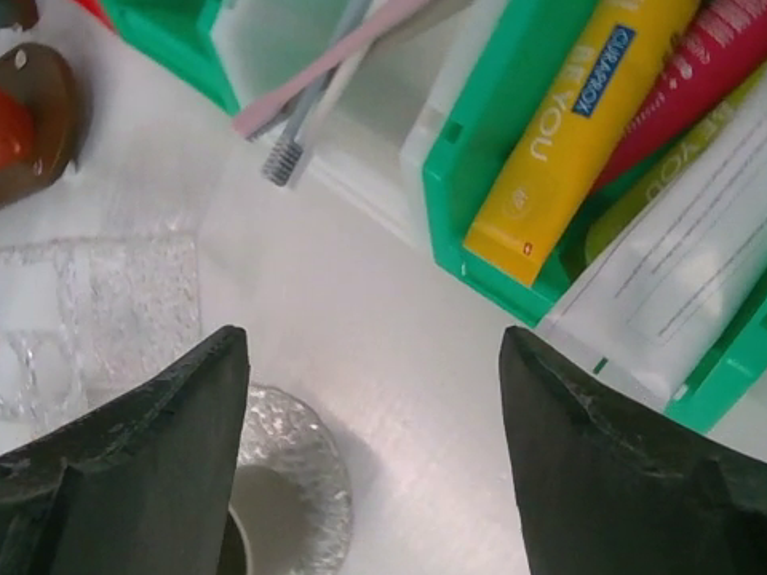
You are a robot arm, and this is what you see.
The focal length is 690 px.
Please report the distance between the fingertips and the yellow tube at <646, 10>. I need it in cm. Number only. 14.8
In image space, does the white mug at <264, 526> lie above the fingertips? no
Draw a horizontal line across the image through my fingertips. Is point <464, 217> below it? no
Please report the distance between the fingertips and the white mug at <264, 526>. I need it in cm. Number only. 21.7
